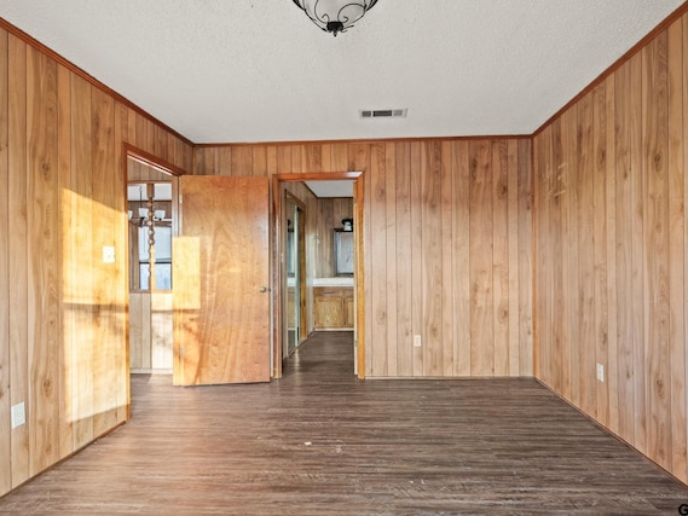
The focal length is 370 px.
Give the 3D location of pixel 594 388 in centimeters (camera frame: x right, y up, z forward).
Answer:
(185, -97, 267)

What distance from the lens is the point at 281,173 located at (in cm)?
394

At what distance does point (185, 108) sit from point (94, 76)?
0.64 m

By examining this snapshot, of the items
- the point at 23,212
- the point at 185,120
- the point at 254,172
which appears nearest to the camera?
the point at 23,212

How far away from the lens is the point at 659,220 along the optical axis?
6.63 feet

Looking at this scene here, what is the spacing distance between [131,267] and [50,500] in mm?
3661

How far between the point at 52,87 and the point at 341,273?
17.3 ft

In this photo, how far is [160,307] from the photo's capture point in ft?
13.5

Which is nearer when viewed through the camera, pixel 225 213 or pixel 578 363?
pixel 578 363

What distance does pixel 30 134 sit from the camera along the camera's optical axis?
216 centimetres

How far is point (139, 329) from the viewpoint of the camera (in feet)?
13.6

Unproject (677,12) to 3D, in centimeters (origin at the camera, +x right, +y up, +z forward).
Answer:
(173, 127, 185)

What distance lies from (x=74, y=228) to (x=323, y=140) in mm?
2328

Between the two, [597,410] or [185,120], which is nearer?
[597,410]

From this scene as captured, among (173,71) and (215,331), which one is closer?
(173,71)

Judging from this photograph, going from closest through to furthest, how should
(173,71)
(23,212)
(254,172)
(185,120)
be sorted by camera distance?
1. (23,212)
2. (173,71)
3. (185,120)
4. (254,172)

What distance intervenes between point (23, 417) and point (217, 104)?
2414 mm

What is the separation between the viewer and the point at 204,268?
12.1ft

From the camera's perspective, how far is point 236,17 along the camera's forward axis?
194cm

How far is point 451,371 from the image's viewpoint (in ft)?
12.3

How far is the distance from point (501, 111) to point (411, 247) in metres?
1.48

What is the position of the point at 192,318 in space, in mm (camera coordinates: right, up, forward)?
(-1476, -593, 3669)

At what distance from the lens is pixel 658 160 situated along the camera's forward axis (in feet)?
6.66
